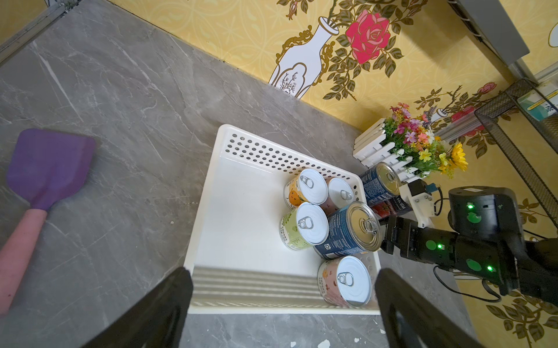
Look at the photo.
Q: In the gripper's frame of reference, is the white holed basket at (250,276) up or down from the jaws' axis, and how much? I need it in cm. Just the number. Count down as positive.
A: 21.1
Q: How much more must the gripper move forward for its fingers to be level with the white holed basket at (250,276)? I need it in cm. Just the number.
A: 15.3
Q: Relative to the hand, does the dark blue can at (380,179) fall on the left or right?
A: right
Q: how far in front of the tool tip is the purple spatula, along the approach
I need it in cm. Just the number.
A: 17.6
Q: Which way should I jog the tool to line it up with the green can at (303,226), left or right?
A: right
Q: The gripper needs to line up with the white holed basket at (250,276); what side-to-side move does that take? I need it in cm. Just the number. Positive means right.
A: -4.9
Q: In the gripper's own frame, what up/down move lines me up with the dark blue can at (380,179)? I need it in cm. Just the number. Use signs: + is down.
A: 14.0
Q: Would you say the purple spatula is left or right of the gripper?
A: left
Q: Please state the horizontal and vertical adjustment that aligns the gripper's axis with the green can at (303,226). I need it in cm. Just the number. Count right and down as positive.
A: [4.1, 15.7]
